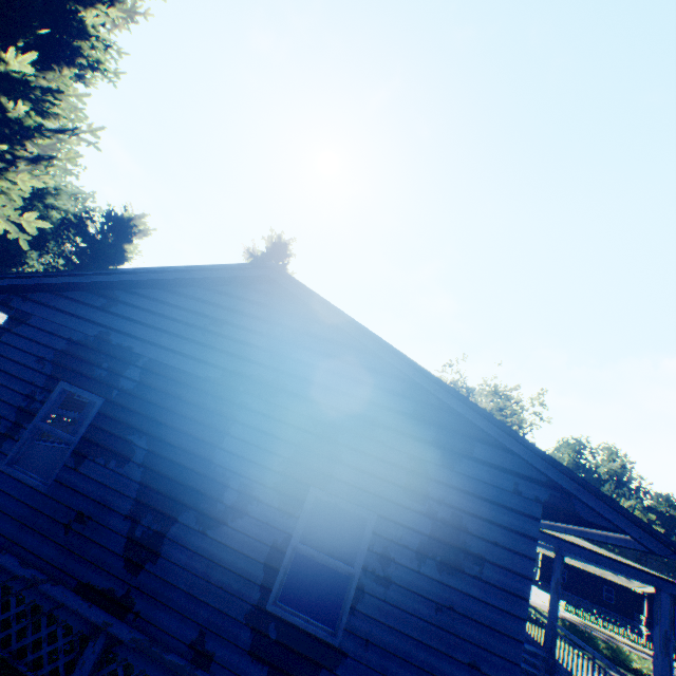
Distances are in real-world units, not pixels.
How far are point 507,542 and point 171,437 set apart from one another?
524cm

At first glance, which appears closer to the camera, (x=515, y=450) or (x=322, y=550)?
(x=515, y=450)

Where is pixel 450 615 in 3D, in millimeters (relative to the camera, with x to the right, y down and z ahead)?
(1427, 3518, 4289)

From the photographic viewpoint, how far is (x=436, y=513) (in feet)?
15.6

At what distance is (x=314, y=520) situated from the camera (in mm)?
13797

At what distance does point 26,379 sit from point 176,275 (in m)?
3.40

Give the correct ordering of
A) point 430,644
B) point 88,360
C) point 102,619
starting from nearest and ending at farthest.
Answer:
point 430,644
point 102,619
point 88,360

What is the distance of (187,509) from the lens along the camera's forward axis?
201 inches

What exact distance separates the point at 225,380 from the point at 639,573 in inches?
421

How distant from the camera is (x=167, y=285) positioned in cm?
673

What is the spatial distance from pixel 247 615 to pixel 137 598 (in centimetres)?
159

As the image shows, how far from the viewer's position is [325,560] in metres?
4.69

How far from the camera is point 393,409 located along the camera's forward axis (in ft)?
17.7

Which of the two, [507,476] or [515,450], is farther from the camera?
[507,476]

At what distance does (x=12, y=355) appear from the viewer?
21.4 ft

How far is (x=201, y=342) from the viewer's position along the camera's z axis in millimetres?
6242

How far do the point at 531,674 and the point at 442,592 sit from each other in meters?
11.8

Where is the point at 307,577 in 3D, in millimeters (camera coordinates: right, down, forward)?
(-864, 6868, 9703)

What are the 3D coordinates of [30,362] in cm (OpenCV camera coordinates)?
(-585, 47, 642)

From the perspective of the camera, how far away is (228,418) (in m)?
5.61

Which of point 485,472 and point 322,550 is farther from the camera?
point 322,550

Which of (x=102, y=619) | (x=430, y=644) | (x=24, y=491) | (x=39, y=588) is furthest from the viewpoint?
(x=24, y=491)

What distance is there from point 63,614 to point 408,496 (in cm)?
516
